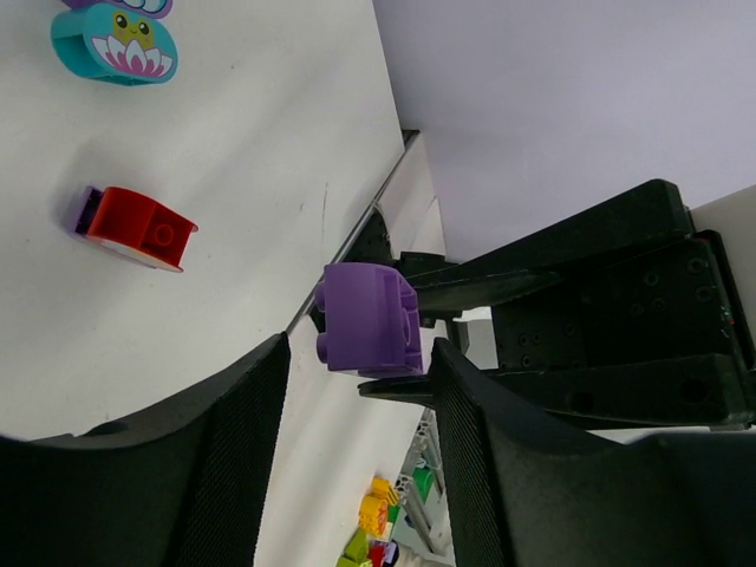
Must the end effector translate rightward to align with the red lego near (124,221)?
no
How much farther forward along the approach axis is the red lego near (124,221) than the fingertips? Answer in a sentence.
That'd be 0.12 m.
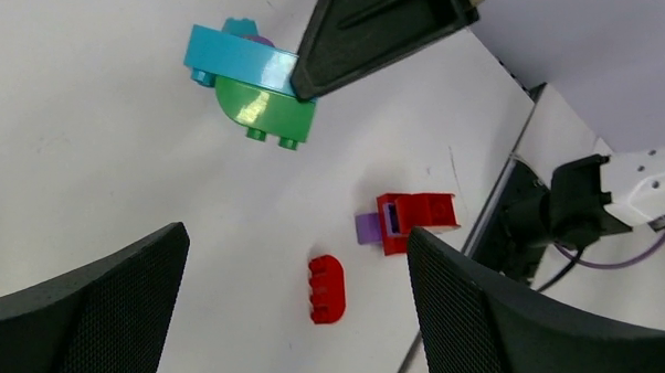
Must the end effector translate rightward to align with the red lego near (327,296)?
yes
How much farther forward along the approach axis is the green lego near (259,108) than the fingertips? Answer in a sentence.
That'd be 0.07 m.
